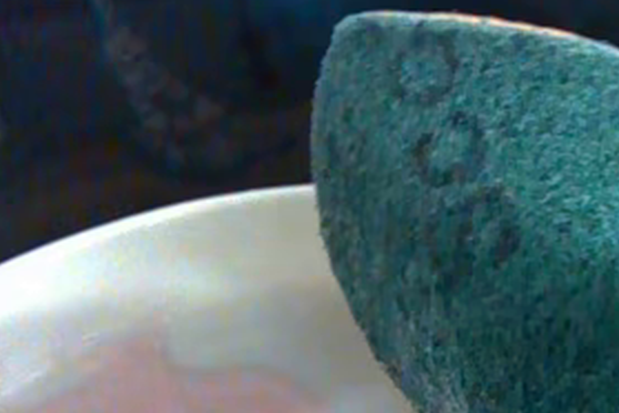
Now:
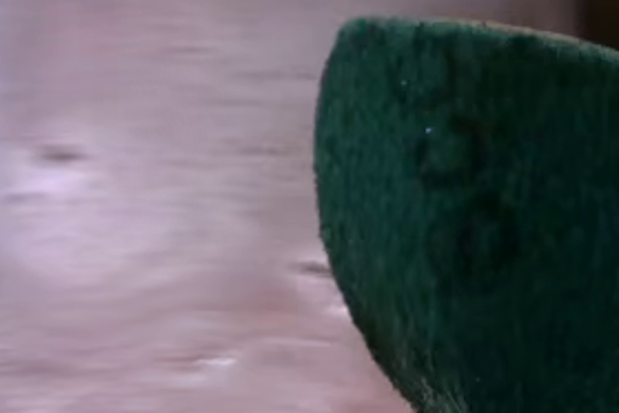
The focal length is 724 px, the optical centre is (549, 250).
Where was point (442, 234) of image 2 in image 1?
moved
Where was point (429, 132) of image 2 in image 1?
moved
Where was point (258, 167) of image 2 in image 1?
out of view
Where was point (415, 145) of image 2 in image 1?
moved
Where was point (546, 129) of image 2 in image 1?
moved
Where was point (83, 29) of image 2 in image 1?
out of view
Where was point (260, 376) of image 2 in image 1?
out of view
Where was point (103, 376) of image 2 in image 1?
out of view
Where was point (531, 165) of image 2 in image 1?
moved
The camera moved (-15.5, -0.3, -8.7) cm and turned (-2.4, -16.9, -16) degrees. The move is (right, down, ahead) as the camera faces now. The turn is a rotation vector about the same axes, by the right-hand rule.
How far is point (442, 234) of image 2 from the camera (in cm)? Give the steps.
Match in image 1: it moved, so can't triangulate
Depth ≈ 7.9 cm
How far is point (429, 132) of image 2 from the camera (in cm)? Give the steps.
Match in image 1: it moved, so can't triangulate
Depth ≈ 7.8 cm
